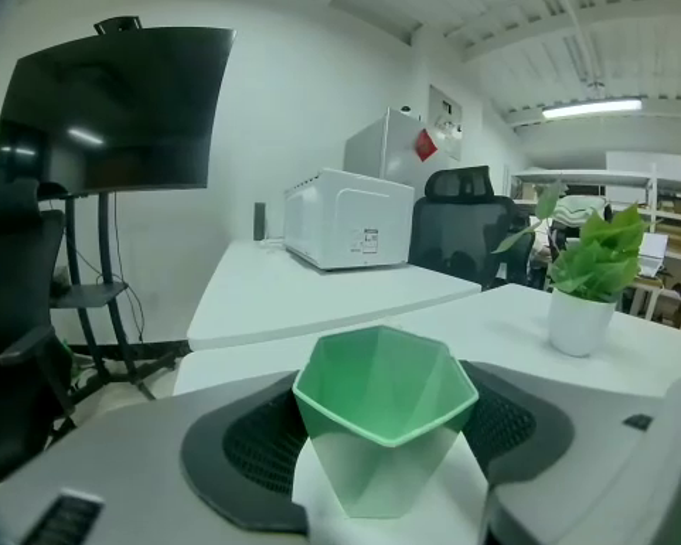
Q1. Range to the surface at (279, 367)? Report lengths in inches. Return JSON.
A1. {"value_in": 8.4}

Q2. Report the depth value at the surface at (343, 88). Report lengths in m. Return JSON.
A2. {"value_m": 1.282}

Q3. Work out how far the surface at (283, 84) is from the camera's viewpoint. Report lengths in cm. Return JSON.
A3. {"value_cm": 113.4}

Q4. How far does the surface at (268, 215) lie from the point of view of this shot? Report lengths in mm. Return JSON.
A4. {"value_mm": 1325}

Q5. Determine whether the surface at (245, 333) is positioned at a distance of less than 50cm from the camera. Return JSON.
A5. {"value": true}

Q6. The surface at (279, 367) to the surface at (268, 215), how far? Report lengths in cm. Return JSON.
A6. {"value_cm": 126.3}

